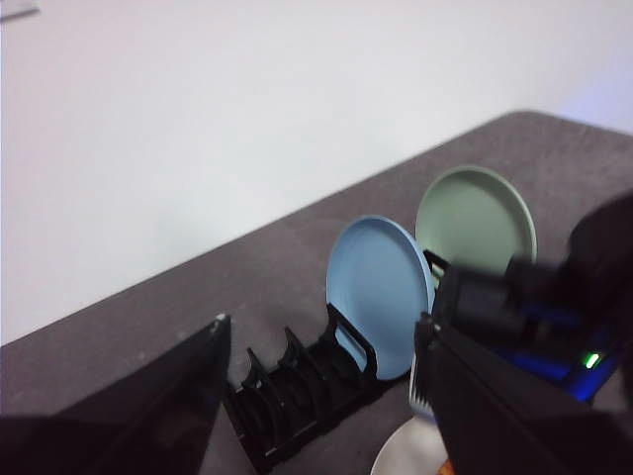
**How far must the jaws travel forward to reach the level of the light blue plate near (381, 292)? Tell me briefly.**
0.389 m from the fingertips.

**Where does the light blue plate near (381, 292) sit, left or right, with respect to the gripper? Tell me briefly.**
Going by the photo, right.

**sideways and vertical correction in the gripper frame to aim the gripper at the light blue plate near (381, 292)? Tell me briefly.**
Move the gripper 0.072 m right and 0.189 m down.

